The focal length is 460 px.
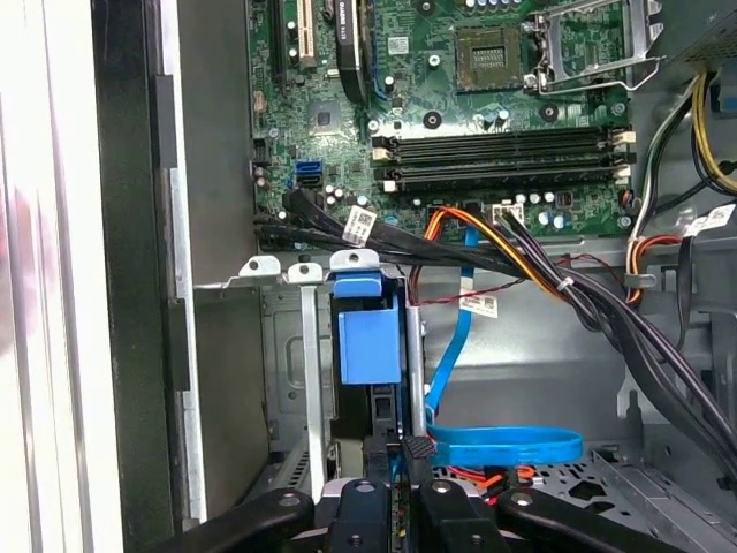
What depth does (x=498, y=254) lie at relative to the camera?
252mm

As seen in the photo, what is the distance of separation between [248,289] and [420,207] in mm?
123

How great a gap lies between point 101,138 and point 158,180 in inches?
0.88

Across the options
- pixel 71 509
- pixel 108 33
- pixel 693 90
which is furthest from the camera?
pixel 71 509

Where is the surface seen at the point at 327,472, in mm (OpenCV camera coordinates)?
(-14, 73, 173)

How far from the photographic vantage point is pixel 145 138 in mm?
150

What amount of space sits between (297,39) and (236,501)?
0.28 metres

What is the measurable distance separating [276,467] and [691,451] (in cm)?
24.8

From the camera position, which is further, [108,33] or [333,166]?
[333,166]

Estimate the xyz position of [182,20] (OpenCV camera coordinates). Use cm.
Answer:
(-6.9, -9.8, 16.9)

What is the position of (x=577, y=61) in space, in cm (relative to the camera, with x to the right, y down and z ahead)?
(13.6, -14.1, 29.0)

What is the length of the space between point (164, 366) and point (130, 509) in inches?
1.94

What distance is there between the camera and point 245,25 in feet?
1.00

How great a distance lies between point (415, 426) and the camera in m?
0.17

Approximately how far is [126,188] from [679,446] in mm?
311

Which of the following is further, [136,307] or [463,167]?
[463,167]

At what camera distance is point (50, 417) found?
1.114 ft

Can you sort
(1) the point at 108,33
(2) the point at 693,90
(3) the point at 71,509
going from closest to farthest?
(1) the point at 108,33 < (2) the point at 693,90 < (3) the point at 71,509

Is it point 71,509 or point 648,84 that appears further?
point 71,509

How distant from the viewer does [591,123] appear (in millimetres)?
293

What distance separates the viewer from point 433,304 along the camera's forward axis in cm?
31.6

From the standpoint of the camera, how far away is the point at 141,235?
150 mm

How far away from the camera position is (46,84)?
33.9cm
